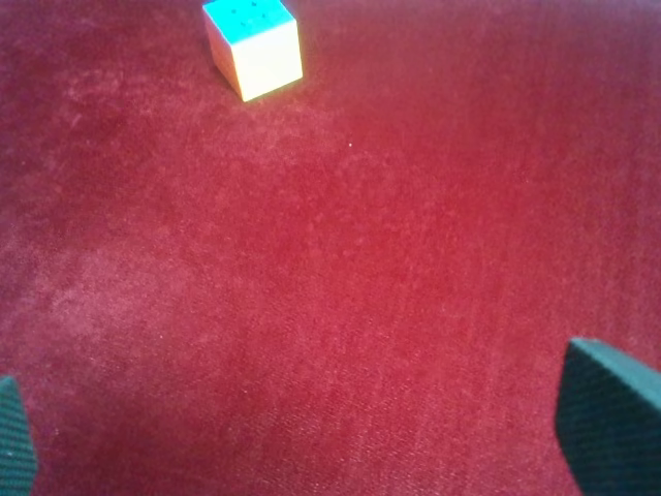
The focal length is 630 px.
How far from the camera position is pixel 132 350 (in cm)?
41.0

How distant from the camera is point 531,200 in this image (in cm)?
46.9

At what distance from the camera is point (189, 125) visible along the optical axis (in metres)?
0.520

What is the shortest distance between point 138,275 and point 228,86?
195 mm

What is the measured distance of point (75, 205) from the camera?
476 millimetres

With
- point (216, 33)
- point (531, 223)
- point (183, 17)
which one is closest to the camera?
point (531, 223)

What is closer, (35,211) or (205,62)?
(35,211)

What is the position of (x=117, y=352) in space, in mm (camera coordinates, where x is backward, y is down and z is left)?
(-409, 58, 141)

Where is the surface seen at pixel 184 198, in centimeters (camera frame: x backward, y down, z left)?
(-47.7, -4.7, 11.5)

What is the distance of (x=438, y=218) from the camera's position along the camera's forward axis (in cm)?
46.3

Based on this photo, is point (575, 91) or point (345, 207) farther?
point (575, 91)

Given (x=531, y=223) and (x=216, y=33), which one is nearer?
(x=531, y=223)

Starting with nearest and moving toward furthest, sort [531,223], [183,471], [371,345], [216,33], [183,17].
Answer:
[183,471], [371,345], [531,223], [216,33], [183,17]

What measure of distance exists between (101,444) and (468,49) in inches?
17.02

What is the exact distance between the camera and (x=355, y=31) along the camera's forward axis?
0.580 m

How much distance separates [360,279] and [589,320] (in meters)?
0.151

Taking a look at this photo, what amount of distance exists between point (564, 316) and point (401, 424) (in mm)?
132

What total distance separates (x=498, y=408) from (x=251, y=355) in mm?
157

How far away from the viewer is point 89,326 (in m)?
0.421

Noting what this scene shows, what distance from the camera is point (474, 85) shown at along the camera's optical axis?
53.8 centimetres

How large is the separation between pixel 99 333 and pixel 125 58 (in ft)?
0.899

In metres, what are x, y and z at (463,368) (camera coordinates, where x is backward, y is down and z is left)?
(-0.399, 0.067, -0.080)

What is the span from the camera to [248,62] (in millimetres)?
511
